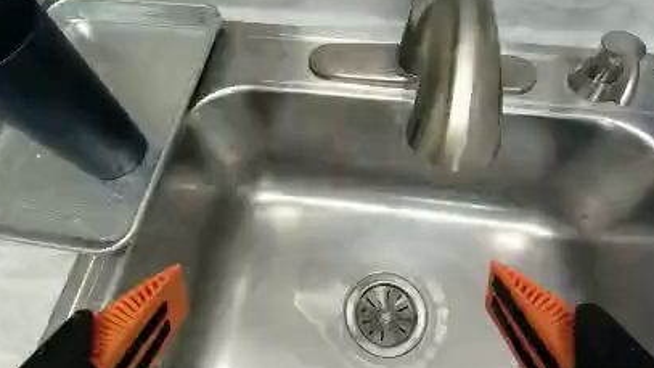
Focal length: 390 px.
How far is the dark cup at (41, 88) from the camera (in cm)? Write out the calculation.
Actual size: about 8.0 cm
Endpoints: (15, 128), (71, 43)
Apparent size = sqrt((71 - 15)^2 + (128 - 43)^2) = 102 px
Depth = focal length * actual size / apparent size = 390 * 8.0 / 102 = 30.6 cm
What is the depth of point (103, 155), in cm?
36.8
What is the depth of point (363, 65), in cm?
45.0
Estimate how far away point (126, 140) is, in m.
0.382
